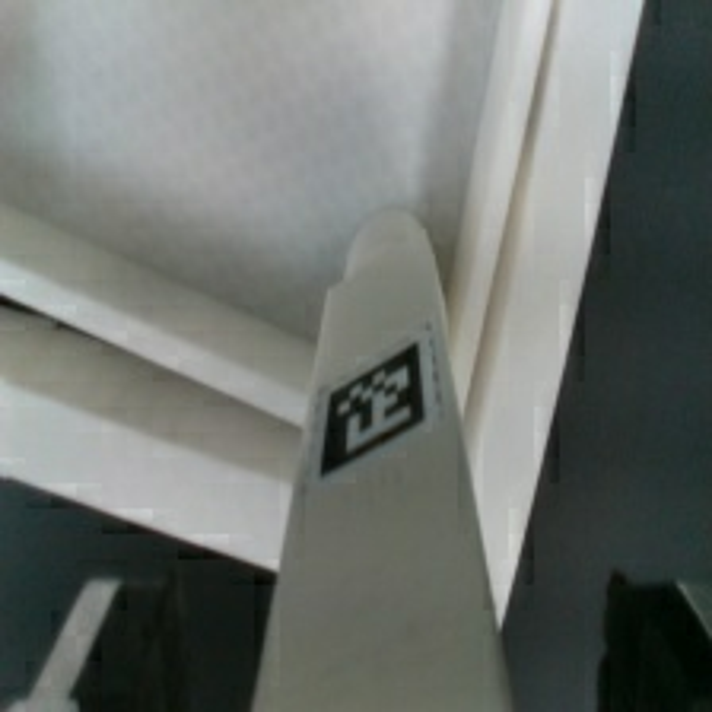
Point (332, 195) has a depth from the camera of 172mm.
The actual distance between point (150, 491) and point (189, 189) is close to 59mm.
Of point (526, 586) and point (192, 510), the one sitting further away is point (526, 586).
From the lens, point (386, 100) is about 165mm away.
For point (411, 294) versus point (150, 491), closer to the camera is point (411, 294).
